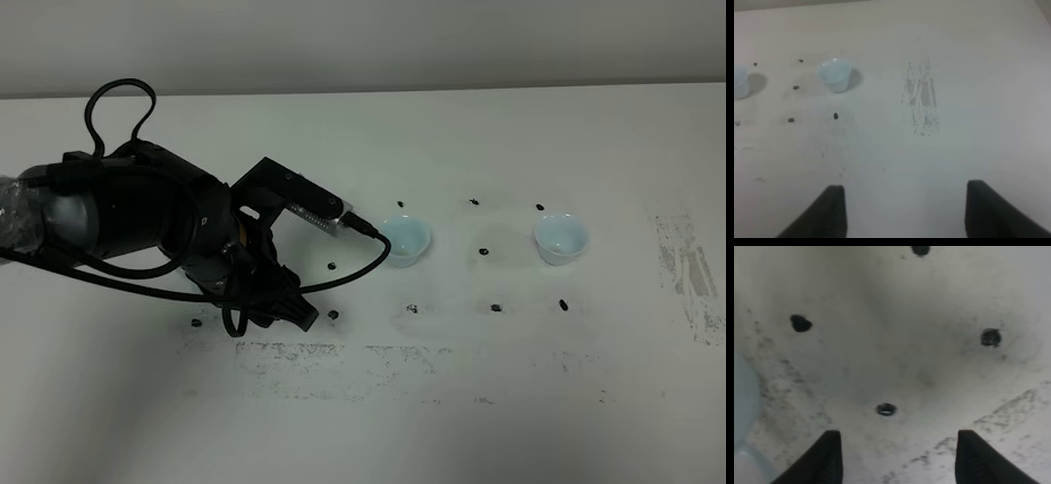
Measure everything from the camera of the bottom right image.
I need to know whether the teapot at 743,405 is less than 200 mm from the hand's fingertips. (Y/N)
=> Y
